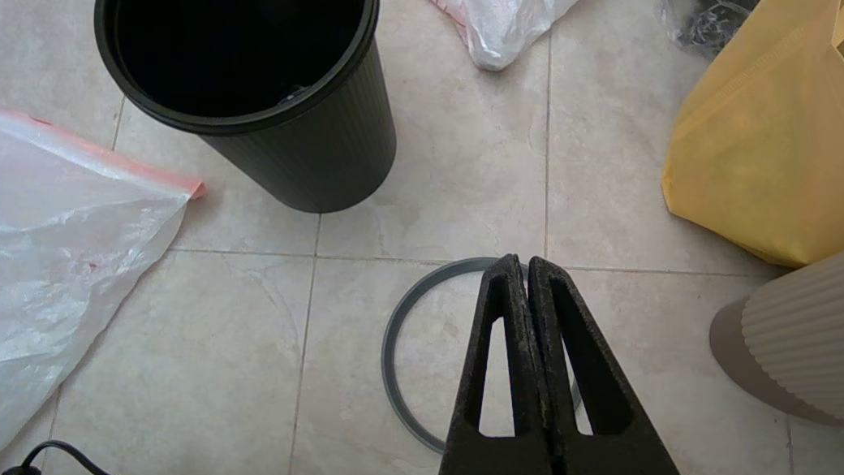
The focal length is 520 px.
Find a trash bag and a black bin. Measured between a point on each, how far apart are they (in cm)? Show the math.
Trash bag: at (72, 212), depth ≈ 60.7 cm
Black bin: at (252, 71), depth ≈ 65.5 cm
Gap across the image ≈ 26.4 cm
Depth gap = 65.5 − 60.7 = 4.8 cm
Distance = √(gap across the image² + depth gap²) = √(26.4² + 4.8²) = 26.8 cm
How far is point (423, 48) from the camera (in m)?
0.74
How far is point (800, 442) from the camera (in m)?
0.64
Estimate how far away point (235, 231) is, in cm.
70.2
